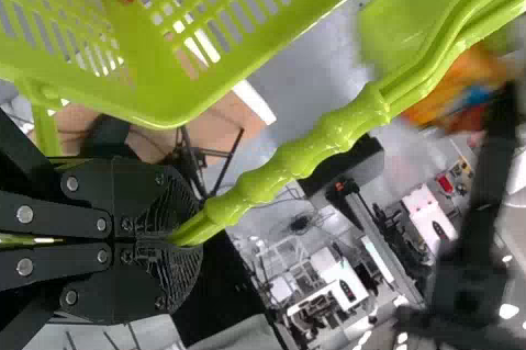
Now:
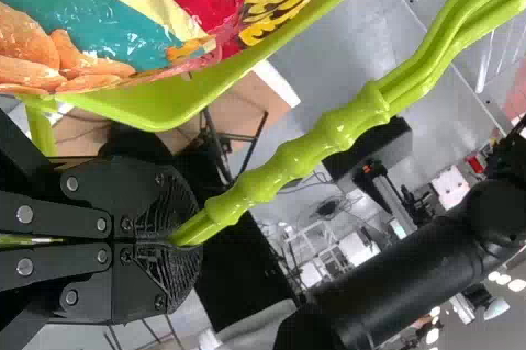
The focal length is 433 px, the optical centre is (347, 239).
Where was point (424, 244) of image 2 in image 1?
moved
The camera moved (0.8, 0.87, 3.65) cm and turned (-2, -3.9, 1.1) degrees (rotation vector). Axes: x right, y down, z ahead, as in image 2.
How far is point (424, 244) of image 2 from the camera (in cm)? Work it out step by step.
Match in image 1: it moved, so can't triangulate
Depth by eye ~ 41.5 cm
